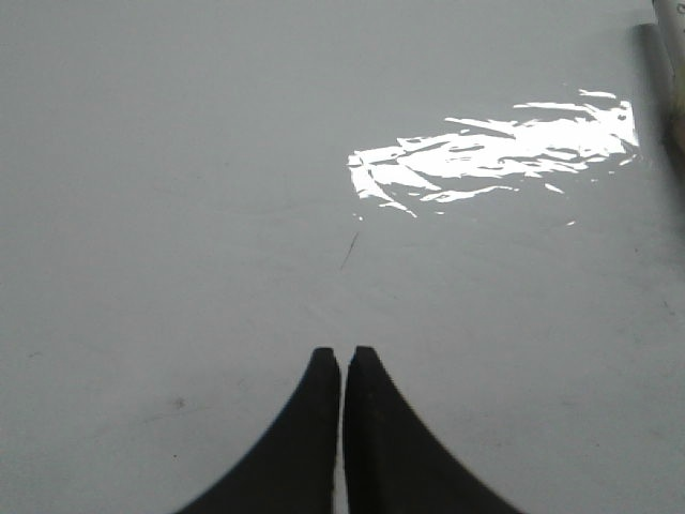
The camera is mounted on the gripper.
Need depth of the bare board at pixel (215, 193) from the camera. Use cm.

22.8

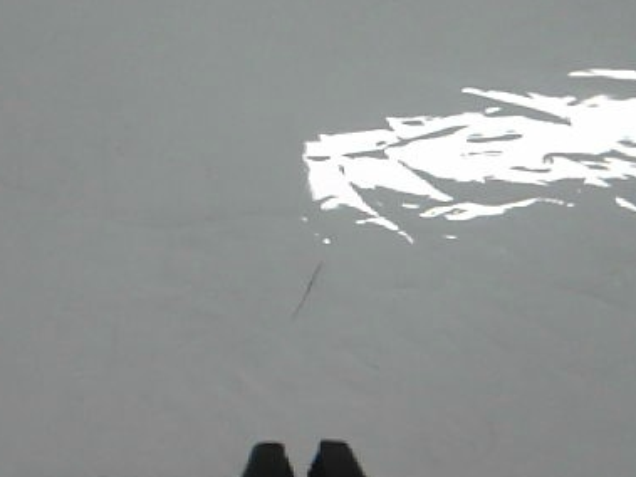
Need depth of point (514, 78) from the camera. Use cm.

24.0

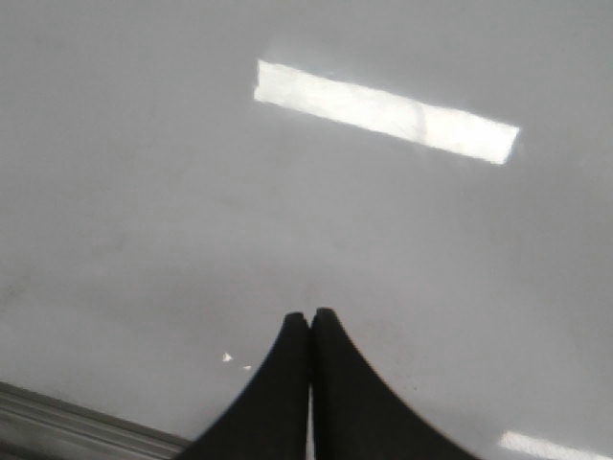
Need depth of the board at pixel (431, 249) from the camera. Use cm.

19.6

